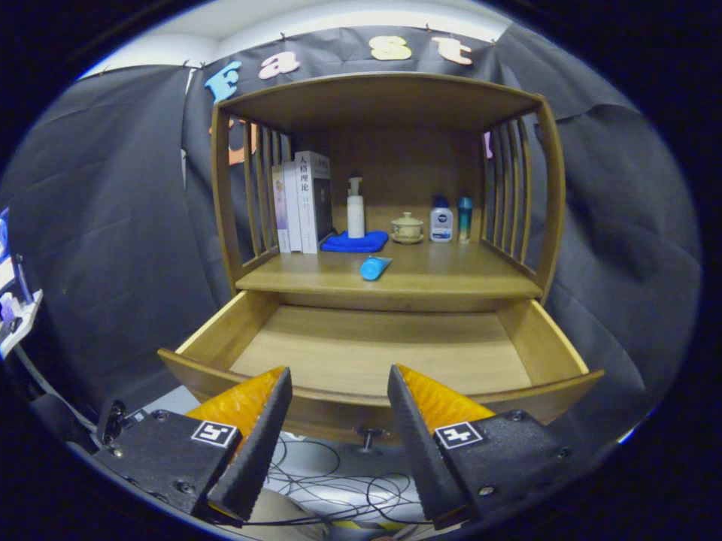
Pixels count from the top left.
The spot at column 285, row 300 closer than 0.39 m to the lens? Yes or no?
no
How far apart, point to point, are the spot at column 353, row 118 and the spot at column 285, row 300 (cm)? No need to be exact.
51 cm
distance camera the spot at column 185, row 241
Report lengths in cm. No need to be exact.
98 cm
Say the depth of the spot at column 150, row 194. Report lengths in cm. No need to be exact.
72 cm
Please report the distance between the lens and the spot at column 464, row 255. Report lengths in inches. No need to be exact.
19 in
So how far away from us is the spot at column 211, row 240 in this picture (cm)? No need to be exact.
105 cm
